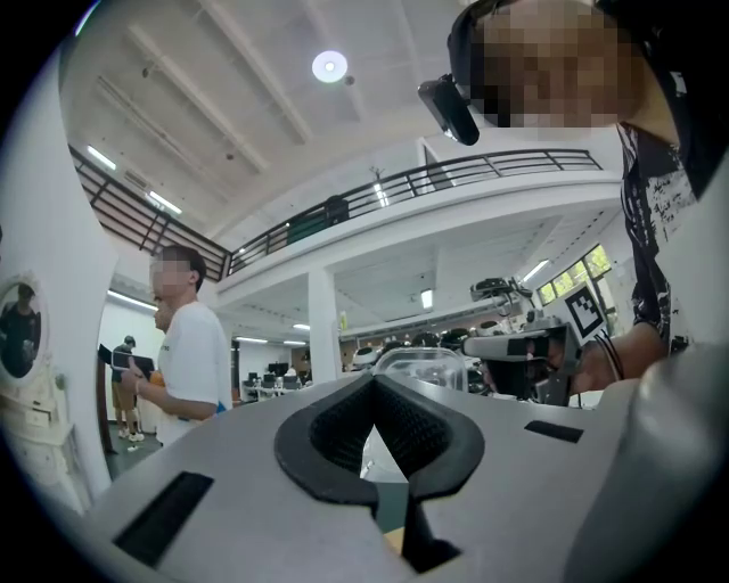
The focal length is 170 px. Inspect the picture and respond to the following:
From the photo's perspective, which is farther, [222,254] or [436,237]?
[222,254]

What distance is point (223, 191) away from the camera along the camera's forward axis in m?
3.43

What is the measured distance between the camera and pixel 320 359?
1497mm

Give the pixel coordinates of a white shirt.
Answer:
(188,366)

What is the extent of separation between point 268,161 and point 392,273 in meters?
4.09

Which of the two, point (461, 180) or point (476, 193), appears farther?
point (461, 180)

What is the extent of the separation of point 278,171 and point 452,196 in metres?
3.77

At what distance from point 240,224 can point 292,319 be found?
3.61 metres

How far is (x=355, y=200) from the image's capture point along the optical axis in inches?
87.51

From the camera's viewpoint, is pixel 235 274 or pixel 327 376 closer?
pixel 327 376

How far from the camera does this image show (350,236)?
176.1cm

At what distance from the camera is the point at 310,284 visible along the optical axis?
69.93 inches

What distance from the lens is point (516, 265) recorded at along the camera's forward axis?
2735 mm

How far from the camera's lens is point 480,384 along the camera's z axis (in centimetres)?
106.9

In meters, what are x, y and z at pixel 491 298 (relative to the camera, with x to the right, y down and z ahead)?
(1.003, 0.067, 1.203)

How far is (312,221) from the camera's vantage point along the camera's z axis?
2326 mm

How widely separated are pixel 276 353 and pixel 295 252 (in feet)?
17.54

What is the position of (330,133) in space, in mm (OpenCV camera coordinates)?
(-786, -3499, 3011)
